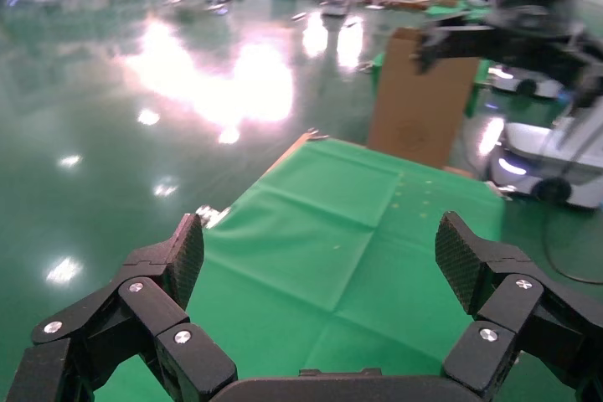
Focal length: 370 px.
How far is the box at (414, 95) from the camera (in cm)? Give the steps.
Physical size ≈ 36.7 cm
Opposite edges: (378, 85), (464, 109)
Size in the image = √((464 − 378)² + (109 − 85)²) = 89 px
Depth = focal length × physical size / size in the image = 370 × 36.7 / 89 = 152.6 cm
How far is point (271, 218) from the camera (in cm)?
82.4
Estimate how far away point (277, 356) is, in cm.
57.0
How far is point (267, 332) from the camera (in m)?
0.601
